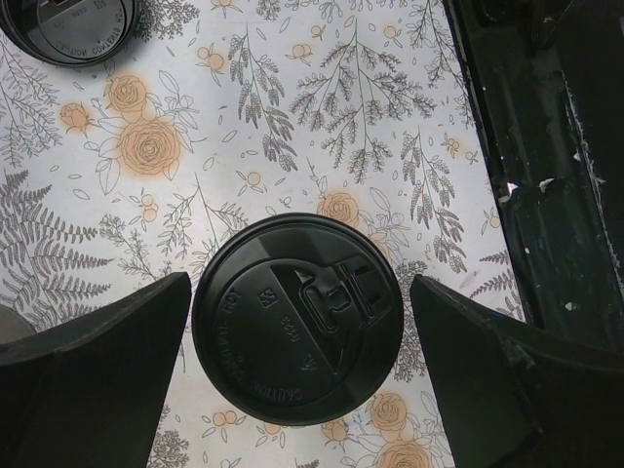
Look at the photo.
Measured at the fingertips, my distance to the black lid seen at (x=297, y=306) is 0.9 cm.
